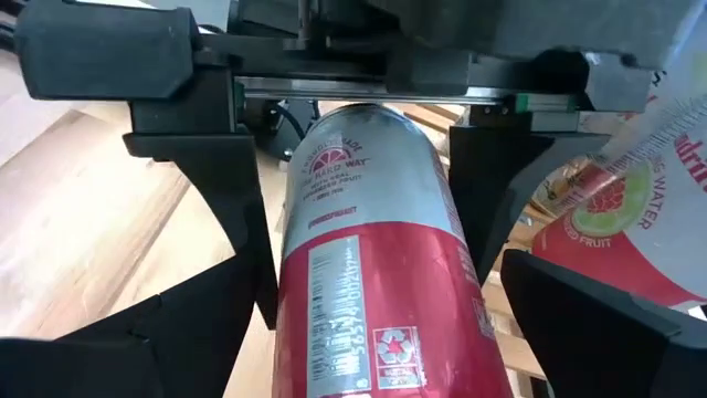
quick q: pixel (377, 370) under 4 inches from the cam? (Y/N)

Y.

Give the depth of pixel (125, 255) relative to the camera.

11 inches.

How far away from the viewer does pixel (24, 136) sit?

13 inches.

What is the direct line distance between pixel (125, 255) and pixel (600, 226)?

13 inches.

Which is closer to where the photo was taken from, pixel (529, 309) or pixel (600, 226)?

Pixel (529, 309).

